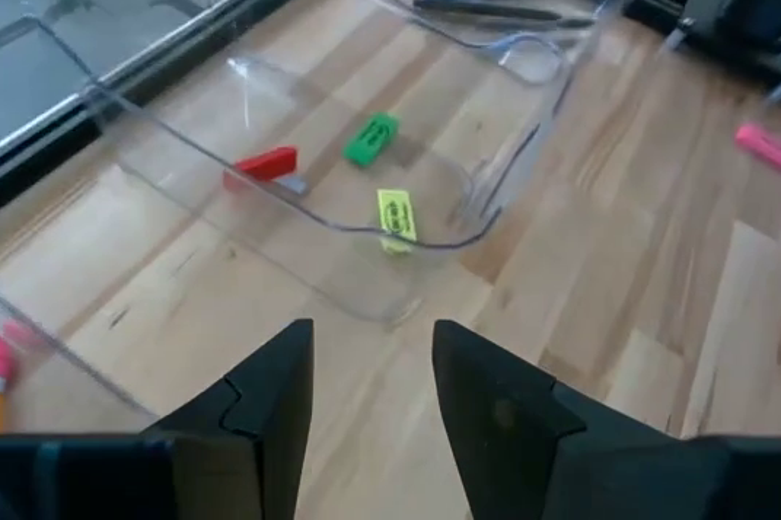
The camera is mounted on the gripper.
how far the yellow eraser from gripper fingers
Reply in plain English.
The yellow eraser sits 22.4 centimeters from the gripper's fingertips.

